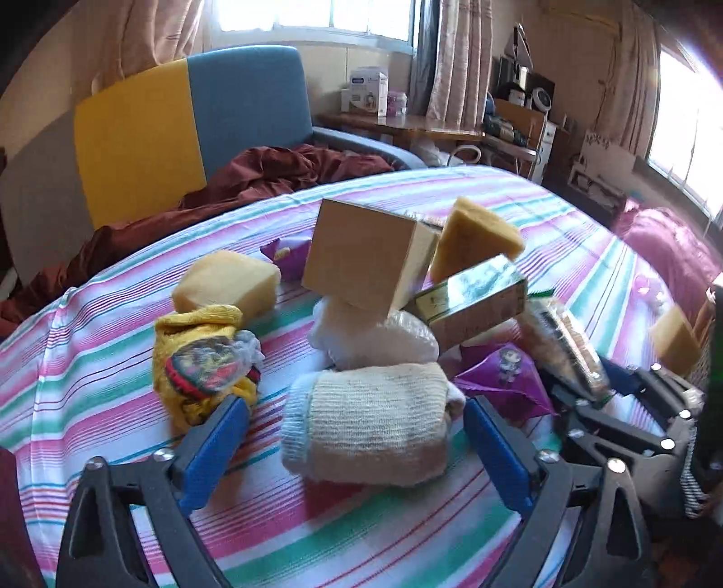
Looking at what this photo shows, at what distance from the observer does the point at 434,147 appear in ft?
2.851

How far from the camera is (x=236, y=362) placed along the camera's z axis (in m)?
0.117

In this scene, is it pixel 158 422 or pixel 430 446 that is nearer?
pixel 430 446

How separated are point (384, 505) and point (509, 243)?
18.3cm

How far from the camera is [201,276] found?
17.0 cm

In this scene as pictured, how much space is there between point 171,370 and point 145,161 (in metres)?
0.784

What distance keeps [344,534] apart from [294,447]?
0.051 m

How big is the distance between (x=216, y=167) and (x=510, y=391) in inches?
33.73

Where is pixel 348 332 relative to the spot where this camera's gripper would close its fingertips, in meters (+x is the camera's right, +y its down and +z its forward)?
(-0.004, -0.026, 0.012)

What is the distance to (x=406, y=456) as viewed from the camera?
3.65 inches

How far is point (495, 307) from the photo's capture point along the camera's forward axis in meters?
0.154

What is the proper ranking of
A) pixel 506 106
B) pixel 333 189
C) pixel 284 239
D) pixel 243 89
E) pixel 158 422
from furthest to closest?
pixel 506 106 → pixel 243 89 → pixel 333 189 → pixel 284 239 → pixel 158 422

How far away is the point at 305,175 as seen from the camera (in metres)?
0.514

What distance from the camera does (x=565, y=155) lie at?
5.222 feet

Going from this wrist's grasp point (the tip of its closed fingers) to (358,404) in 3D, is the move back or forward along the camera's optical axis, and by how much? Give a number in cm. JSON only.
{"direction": "back", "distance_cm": 2.7}

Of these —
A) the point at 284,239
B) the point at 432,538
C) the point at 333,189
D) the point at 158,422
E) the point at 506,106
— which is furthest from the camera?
the point at 506,106

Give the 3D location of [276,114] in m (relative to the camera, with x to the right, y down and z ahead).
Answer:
(-0.244, -0.617, 0.666)

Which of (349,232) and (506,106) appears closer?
(349,232)

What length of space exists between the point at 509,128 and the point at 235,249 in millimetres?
1737

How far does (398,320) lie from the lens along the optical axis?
0.143 m

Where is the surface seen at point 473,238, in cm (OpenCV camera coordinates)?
(8.5, -5.5, 18.1)

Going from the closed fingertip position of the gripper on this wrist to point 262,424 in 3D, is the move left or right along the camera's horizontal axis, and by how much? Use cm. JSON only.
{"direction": "left", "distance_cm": 5.0}

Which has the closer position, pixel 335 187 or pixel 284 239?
pixel 284 239

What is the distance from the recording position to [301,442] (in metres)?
0.096

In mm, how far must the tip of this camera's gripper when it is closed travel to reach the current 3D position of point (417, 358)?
38

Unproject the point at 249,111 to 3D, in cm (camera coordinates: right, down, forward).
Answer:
(-31.4, -60.0, 61.4)

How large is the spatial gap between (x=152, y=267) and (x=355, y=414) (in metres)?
0.266
